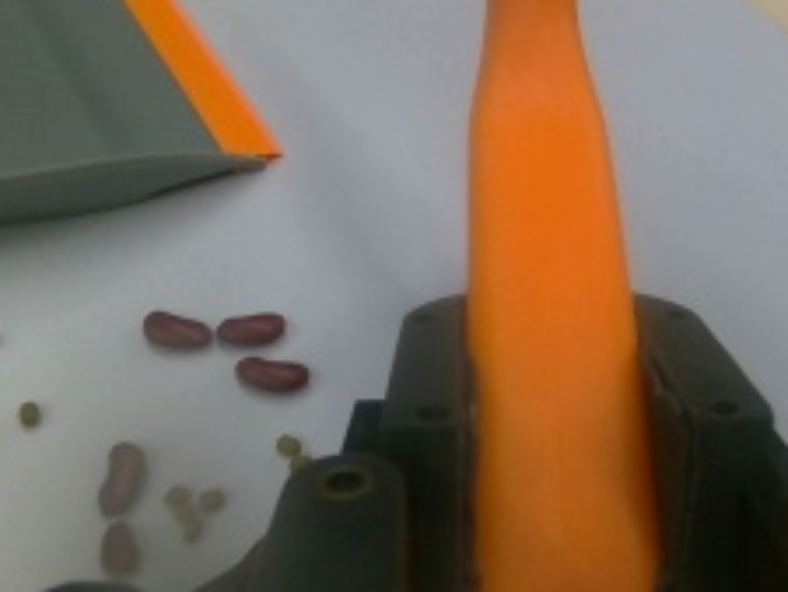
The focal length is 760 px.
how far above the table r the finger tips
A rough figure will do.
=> Approx. 7cm.
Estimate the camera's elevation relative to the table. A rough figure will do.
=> Approx. 16cm.
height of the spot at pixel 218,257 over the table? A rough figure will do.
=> Approx. 0cm.
